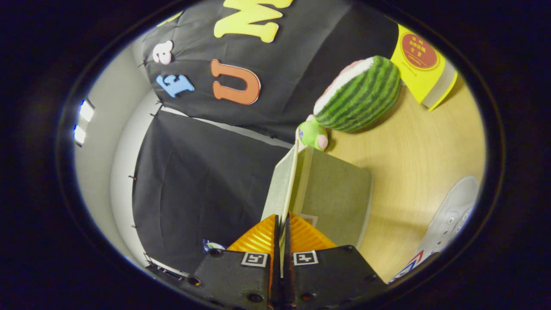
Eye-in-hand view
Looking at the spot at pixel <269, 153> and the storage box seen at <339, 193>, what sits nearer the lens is the storage box seen at <339, 193>.
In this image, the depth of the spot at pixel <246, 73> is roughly 523 mm.
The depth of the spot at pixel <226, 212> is 834 mm.
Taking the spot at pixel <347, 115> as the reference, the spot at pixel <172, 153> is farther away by 550 mm.
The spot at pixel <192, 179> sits 825 mm from the camera.
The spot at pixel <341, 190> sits 183 mm from the camera.
